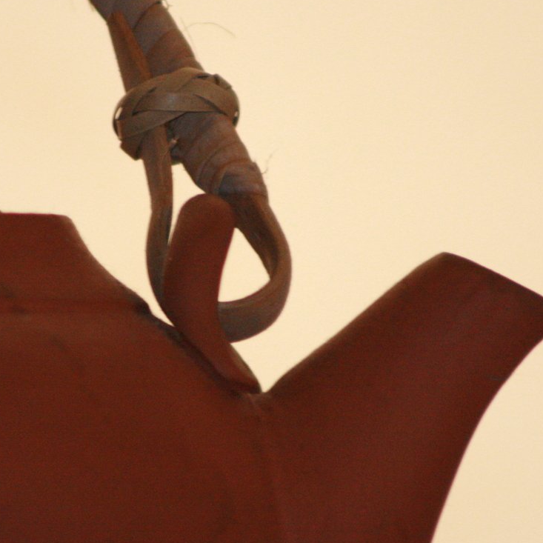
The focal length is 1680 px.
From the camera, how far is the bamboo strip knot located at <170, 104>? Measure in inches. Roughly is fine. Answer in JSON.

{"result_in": 12}

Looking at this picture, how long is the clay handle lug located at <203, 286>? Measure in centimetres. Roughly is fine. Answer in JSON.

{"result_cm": 3}

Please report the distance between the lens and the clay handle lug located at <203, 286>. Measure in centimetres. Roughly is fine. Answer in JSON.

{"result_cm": 26}

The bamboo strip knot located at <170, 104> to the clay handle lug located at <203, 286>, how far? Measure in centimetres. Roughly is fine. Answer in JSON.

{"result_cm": 5}

